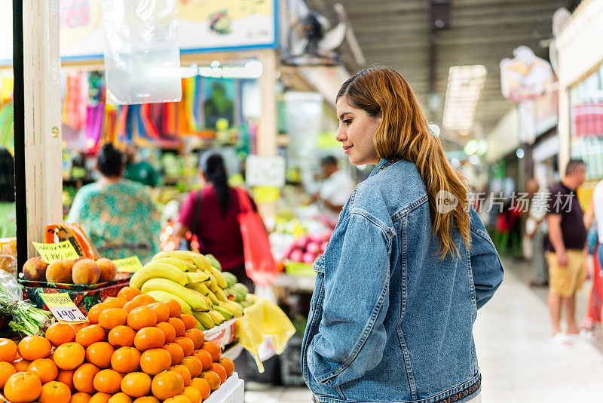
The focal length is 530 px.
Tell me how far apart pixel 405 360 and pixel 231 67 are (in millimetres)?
4028

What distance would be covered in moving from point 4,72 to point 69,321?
2.37 m

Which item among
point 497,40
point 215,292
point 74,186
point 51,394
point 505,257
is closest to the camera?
point 51,394

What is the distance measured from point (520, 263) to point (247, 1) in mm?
10242

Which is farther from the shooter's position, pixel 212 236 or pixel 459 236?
pixel 212 236

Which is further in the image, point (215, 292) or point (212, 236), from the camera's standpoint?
point (212, 236)

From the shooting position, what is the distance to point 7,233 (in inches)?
107

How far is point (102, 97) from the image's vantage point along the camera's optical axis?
5.93 meters

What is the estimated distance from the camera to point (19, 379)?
137 centimetres

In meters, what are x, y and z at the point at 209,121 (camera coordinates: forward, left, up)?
(5.58, 0.97, 0.84)

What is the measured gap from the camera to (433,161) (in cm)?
151

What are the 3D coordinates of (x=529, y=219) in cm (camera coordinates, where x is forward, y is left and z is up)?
(977, -420, -34)

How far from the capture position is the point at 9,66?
2.60 m

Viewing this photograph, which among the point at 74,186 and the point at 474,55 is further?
the point at 474,55

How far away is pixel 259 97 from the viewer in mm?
5047

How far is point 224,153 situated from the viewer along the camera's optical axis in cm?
668

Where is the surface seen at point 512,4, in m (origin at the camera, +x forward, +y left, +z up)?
(8.21, -3.27, 3.05)

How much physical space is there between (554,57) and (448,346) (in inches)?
297

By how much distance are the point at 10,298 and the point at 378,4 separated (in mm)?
7613

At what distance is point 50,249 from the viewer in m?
2.05

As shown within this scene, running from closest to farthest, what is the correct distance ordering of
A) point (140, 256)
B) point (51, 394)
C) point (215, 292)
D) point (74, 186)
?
1. point (51, 394)
2. point (215, 292)
3. point (140, 256)
4. point (74, 186)

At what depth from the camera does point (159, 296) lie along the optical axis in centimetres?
193

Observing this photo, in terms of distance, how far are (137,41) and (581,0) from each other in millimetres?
6455
